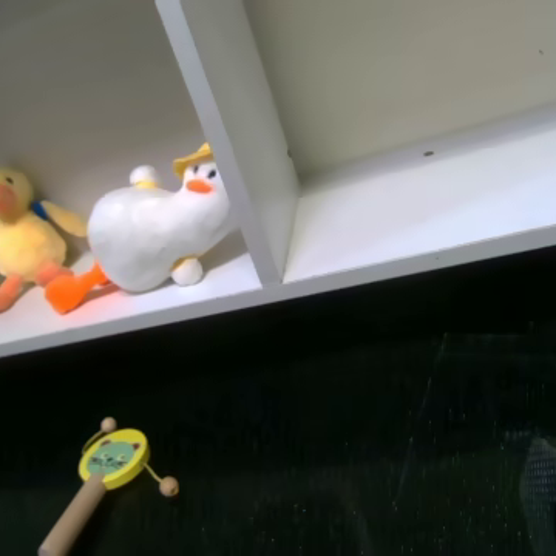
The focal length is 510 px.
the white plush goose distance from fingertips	25.9 centimetres
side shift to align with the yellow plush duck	Left 20.1 centimetres
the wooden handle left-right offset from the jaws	Left 9.7 centimetres
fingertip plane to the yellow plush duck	34.9 centimetres
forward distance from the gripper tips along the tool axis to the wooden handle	13.2 centimetres
